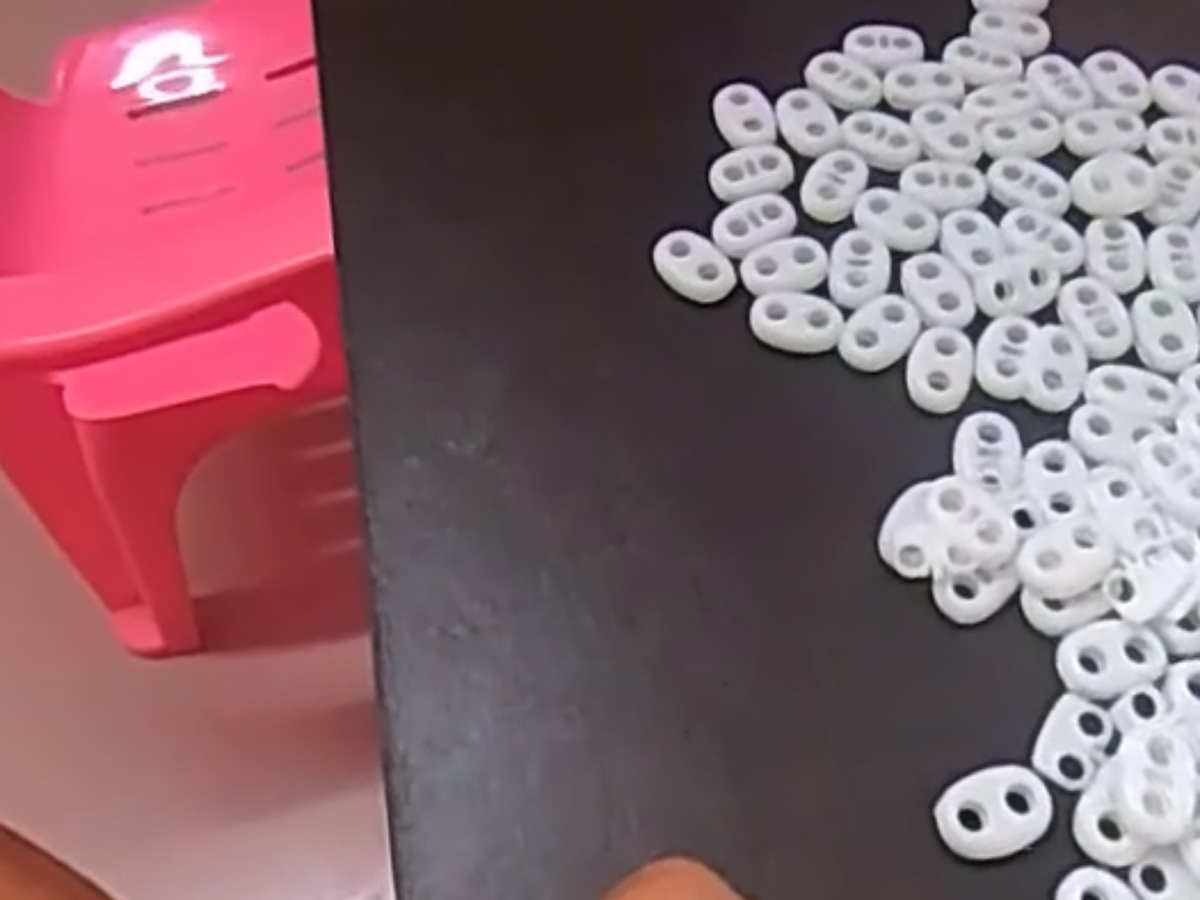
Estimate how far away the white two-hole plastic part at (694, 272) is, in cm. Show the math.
Edge pixels: (661, 237), (725, 298)
Actual span ≈ 2.2 cm
Span in pixels = sqrt((725 - 661)^2 + (298 - 237)^2) = 88 px
Focal length ≈ 1350 px
Depth = focal length * actual span / span in pixels = 1350 * 2.2 / 88 = 33.8 cm
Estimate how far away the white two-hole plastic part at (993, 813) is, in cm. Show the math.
Edge pixels: (933, 813), (1053, 813)
Actual span ≈ 2.3 cm
Span in pixels = 1053 - 933 = 120 px
Depth = focal length * actual span / span in pixels = 1350 * 2.3 / 120 = 25.9 cm
